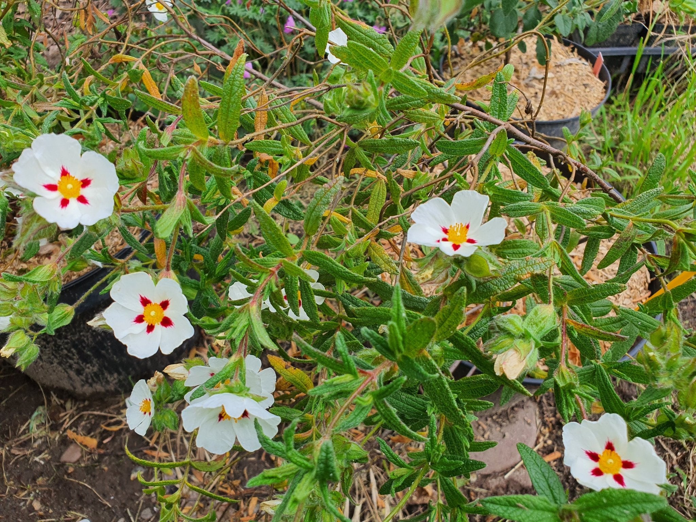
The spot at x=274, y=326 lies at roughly 52.5 centimetres from the camera.
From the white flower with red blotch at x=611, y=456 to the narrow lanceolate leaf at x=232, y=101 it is 32.1 centimetres.
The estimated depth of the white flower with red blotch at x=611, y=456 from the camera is 42.7 centimetres.
